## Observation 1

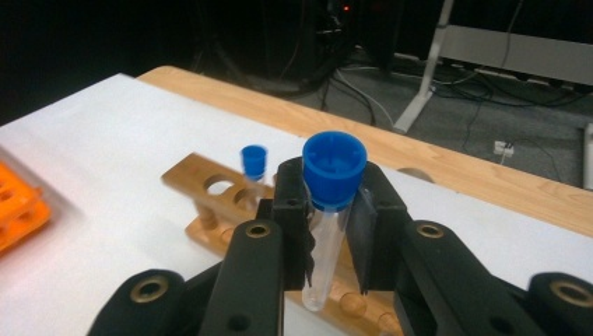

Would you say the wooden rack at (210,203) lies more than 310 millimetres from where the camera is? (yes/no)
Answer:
no
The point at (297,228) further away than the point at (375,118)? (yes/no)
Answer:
no
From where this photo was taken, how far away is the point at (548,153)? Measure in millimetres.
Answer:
about 1322 millimetres
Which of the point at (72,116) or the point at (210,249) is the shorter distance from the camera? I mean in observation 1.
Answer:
the point at (210,249)
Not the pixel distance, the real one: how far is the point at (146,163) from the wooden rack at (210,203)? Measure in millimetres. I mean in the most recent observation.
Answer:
about 207 millimetres
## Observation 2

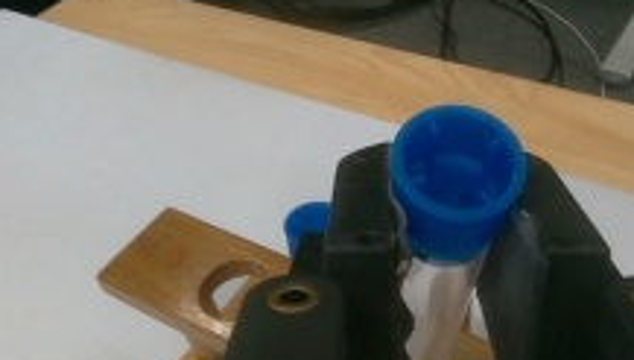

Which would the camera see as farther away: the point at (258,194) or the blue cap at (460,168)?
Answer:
the point at (258,194)
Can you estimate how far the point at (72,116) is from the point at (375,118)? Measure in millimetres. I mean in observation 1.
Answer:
about 1345 millimetres
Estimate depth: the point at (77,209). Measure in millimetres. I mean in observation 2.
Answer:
about 369 millimetres
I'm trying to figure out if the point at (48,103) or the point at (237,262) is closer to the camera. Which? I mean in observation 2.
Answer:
the point at (237,262)
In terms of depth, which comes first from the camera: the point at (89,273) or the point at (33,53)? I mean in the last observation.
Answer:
the point at (89,273)
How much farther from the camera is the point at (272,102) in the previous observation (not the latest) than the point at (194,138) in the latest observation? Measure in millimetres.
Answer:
117 millimetres
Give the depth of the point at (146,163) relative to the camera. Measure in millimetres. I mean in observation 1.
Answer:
about 380 millimetres
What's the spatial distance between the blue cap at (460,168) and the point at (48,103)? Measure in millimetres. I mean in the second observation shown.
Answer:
about 415 millimetres
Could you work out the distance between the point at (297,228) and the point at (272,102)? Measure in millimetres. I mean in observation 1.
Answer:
about 462 millimetres
